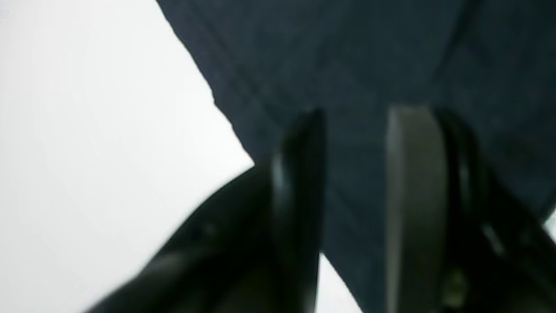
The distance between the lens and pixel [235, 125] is 27 centimetres.
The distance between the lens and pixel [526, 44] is 16 centimetres.
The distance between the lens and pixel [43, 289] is 39 centimetres.
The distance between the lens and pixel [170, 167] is 30 centimetres.
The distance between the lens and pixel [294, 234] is 9 centimetres.
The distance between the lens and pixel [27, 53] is 61 centimetres.
